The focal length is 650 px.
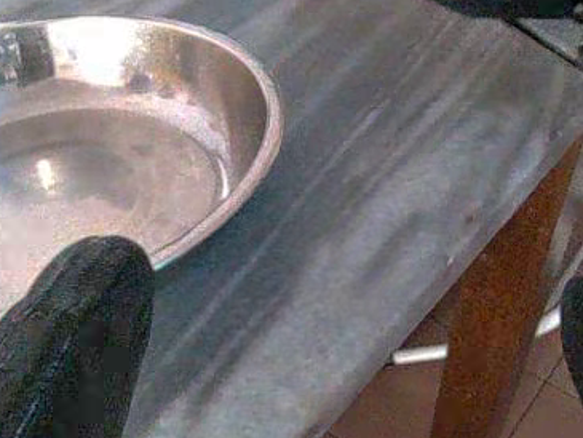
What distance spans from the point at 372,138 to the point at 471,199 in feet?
0.16

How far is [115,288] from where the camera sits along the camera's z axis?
3.38 inches

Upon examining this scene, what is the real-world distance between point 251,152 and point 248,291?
2.15 inches

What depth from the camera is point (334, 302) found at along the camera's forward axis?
0.19m

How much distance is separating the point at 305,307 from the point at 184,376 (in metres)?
0.04

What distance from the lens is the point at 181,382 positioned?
17.2cm

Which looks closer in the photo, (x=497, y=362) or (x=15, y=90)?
(x=15, y=90)

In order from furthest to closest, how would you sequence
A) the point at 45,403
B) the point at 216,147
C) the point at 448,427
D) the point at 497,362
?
the point at 448,427 > the point at 497,362 > the point at 216,147 > the point at 45,403

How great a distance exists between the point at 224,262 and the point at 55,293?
0.12 metres

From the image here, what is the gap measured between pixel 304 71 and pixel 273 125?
8.1cm

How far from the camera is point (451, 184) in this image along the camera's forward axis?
22.8cm

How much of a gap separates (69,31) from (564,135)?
0.646ft

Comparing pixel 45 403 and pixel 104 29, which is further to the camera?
pixel 104 29

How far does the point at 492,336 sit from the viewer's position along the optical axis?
21.95 inches

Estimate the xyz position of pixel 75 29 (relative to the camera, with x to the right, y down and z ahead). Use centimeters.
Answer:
(-8.3, -7.3, 25.6)

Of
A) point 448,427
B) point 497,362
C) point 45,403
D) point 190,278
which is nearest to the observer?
point 45,403

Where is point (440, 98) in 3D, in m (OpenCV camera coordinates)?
(0.062, -0.050, 0.270)

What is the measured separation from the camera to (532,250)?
48.1 cm

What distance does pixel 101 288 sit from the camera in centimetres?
8.2

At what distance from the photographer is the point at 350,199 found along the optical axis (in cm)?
22.4

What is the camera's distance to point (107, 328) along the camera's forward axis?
0.270 feet

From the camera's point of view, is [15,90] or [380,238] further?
[15,90]

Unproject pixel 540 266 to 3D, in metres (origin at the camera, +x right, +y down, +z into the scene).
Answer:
(0.189, 0.036, 0.484)
